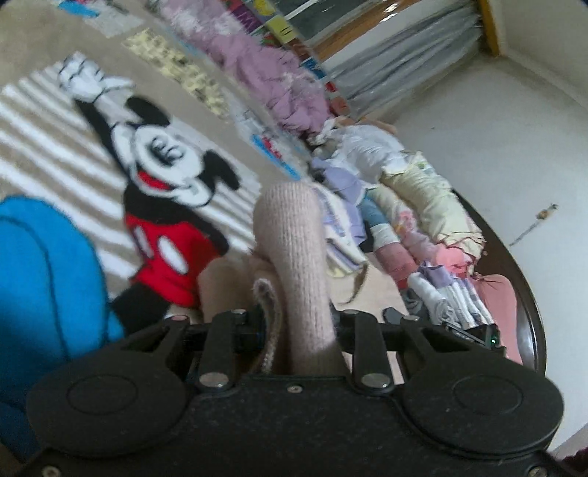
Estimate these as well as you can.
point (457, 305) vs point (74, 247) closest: Point (74, 247).
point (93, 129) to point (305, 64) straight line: 1566 mm.
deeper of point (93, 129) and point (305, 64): Point (305, 64).
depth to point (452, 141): 1591 mm.
